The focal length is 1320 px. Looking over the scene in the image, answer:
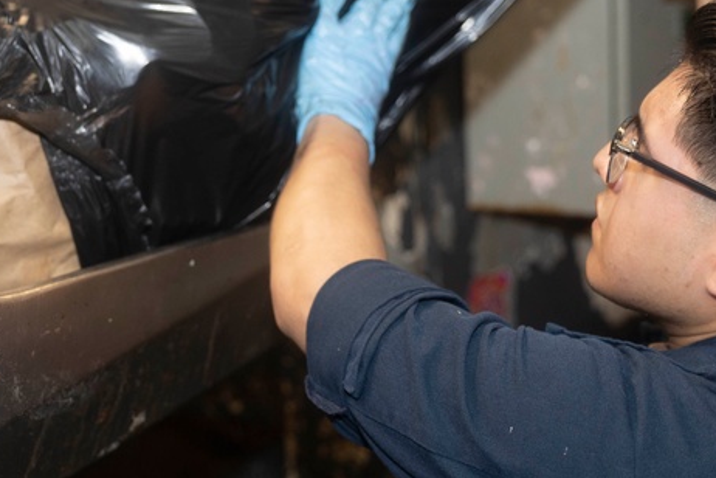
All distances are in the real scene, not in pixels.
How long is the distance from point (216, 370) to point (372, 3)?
1.26 feet

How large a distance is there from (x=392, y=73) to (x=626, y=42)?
58cm

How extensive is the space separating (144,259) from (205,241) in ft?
0.30

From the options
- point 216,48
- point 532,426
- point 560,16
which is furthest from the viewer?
point 560,16

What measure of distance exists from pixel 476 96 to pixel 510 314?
1.12 feet

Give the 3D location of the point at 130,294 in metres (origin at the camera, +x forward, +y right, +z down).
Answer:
(1.10, -0.19, 0.05)

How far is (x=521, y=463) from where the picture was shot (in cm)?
90

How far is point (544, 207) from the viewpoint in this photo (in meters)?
1.88

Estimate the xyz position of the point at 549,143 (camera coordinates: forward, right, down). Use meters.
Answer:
(1.86, 0.27, -0.13)

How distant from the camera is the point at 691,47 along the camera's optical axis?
40.7 inches

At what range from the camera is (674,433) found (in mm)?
914

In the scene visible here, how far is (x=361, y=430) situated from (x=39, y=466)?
0.90ft

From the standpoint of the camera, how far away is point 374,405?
929 millimetres

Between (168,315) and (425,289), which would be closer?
(425,289)

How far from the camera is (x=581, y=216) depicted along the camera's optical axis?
1991 mm

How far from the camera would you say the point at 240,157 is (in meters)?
1.21

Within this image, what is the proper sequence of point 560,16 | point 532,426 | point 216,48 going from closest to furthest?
point 532,426 < point 216,48 < point 560,16

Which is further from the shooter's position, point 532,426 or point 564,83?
point 564,83

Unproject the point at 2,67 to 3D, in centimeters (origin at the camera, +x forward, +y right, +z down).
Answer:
(97, -27, -13)

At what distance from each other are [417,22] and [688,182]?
0.43m

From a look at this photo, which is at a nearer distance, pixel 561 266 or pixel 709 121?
pixel 709 121

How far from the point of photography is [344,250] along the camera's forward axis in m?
1.01

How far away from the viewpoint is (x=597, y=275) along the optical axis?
1076 millimetres
